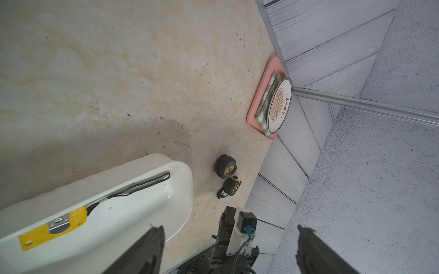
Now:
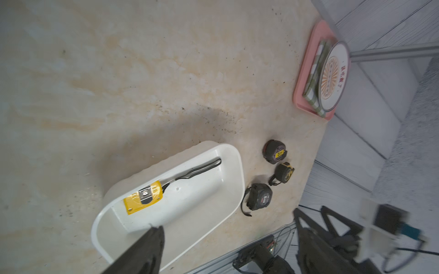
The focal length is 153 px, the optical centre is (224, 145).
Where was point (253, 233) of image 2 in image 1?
[196, 246]
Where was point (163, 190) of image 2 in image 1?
[88, 212]
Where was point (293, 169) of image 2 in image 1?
[240, 183]
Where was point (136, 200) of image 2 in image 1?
[42, 230]
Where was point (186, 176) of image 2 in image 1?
[124, 193]
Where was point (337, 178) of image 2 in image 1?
[274, 191]
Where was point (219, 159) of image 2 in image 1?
[168, 174]
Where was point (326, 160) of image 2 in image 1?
[267, 173]
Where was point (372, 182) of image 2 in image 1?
[298, 195]
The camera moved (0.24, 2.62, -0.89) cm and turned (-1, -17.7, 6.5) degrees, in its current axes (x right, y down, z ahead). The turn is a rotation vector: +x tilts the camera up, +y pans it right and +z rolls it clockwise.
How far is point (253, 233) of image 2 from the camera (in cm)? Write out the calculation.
Match in image 1: (196, 246)
Lens distortion: small, but non-square pixels can throw off triangulation
Depth by eye ≈ 56.1 cm
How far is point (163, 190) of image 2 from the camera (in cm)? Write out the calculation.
Match in image 1: (88, 212)
Lens distortion: small, but non-square pixels can throw off triangulation
Depth by eye ≈ 28.6 cm
